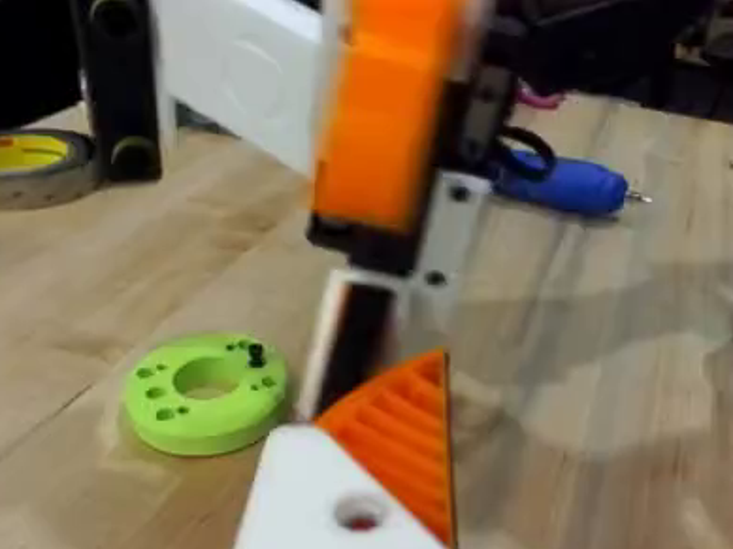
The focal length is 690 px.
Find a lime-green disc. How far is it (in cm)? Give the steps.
Position in the image: (204, 393)
Edges: (125, 395), (285, 395)
Span in pixels = 285 - 125 = 160 px
True span ~ 8.4 cm
Depth = focal length * true span / span in pixels = 690 * 8.4 / 160 = 36.2 cm
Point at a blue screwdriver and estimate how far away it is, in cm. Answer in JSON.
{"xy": [581, 189], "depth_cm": 60.4}
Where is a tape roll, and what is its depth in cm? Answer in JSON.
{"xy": [19, 168], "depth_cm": 57.8}
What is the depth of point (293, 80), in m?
0.254
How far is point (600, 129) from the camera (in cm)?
82.6
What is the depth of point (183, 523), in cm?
33.0
